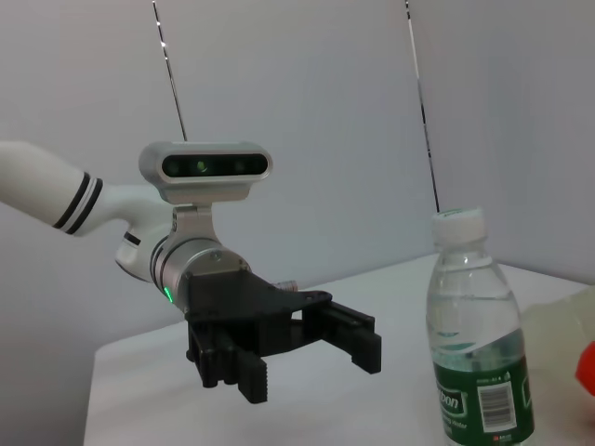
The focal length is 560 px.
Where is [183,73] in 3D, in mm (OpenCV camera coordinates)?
(-179, -224, 841)

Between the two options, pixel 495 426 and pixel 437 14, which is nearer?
pixel 495 426

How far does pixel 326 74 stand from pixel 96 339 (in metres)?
0.541

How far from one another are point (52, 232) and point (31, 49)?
9.97 inches

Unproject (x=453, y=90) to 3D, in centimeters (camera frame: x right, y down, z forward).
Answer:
(23.1, -20.7, 87.6)

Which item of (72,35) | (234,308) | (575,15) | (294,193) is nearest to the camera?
(234,308)

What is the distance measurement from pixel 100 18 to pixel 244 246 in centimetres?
39.1

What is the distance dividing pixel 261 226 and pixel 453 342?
1.882 feet

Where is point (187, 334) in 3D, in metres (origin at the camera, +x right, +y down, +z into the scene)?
(-0.167, 0.157, 0.808)

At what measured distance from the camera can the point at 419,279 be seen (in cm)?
87.1

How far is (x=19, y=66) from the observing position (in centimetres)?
77.5

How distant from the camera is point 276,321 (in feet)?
1.053

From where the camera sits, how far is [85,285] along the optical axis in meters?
0.832

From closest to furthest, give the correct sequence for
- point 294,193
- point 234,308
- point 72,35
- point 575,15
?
point 234,308 < point 575,15 < point 72,35 < point 294,193

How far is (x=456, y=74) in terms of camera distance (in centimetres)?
86.0

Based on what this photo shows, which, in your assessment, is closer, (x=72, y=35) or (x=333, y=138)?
(x=72, y=35)

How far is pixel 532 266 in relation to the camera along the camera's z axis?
2.682 ft

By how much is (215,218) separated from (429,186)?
37.8cm

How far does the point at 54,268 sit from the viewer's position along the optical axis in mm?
815

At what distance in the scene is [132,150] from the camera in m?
0.832

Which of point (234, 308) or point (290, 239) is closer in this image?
point (234, 308)

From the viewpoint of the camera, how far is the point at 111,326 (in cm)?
84.9

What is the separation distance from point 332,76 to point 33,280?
0.544m
